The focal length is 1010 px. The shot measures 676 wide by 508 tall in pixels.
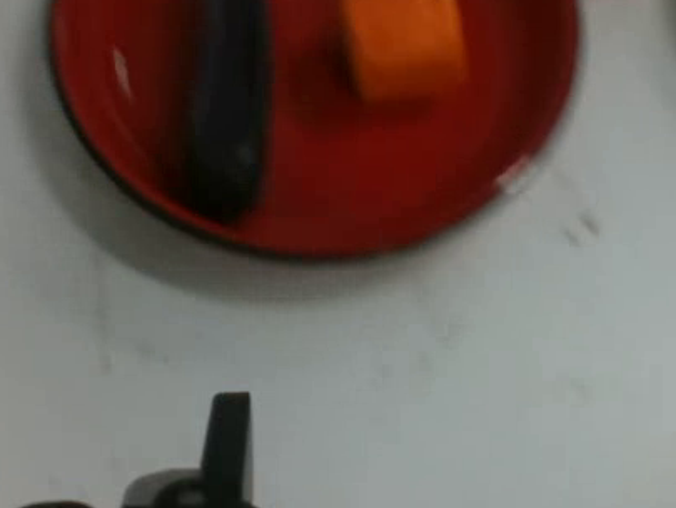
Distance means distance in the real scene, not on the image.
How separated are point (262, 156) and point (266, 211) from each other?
27 mm

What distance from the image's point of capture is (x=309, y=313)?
443 millimetres

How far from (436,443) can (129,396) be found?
0.13 m

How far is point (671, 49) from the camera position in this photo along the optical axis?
0.50m

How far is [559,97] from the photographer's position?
1.477ft

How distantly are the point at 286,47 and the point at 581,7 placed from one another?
0.486ft

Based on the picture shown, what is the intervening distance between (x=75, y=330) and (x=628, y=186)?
0.26 meters

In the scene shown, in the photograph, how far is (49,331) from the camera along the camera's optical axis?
43.5 centimetres

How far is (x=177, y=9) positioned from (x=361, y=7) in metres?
0.10

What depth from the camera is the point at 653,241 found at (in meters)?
0.46

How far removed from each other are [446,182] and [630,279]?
0.300 feet

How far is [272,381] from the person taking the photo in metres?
0.43

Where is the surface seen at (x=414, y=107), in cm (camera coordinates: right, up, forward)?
(3.6, 6.9, 47.9)

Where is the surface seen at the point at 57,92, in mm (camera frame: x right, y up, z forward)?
(-122, 70, 436)

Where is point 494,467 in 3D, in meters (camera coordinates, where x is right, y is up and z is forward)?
(0.065, -0.088, 0.423)

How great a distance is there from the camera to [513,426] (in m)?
0.43

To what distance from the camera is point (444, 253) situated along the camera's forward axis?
0.46 meters

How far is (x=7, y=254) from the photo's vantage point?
1.465 feet
